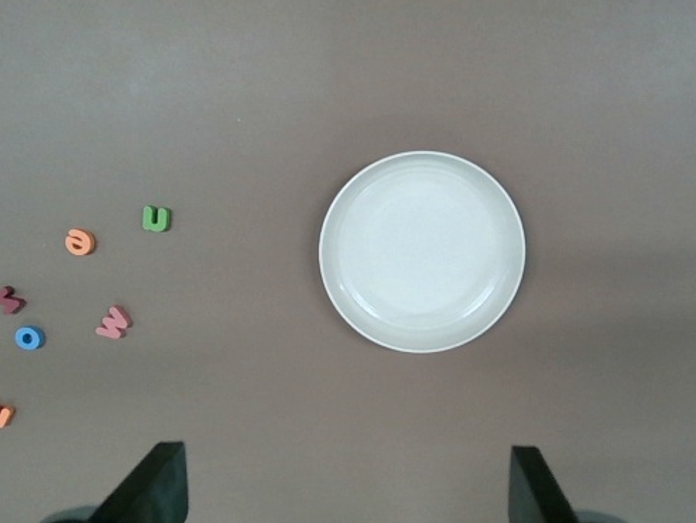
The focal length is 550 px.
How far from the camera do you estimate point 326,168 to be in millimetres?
539

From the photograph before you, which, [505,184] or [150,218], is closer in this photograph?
[505,184]

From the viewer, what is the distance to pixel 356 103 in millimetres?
523

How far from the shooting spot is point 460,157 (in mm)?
525

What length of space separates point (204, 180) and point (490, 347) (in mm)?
335

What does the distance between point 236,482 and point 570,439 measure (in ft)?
1.22

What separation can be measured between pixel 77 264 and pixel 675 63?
619mm

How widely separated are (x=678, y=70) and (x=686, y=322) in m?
0.25

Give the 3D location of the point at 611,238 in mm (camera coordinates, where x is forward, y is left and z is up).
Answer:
(530, -263, 23)

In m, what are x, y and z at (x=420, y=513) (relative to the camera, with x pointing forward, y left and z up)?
(0.616, -0.082, -0.284)

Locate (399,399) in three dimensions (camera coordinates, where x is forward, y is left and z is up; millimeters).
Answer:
(587, -55, -147)

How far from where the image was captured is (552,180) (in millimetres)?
523

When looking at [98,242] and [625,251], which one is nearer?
[625,251]

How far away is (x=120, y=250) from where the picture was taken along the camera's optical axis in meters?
0.57

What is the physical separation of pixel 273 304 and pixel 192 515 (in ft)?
0.89

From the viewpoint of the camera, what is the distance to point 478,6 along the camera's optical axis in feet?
1.62

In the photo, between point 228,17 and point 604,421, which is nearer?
point 228,17

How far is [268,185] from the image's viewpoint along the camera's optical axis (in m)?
0.55

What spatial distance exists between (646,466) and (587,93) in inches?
16.00

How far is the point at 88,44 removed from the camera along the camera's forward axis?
0.53 meters

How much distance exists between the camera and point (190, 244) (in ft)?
1.86
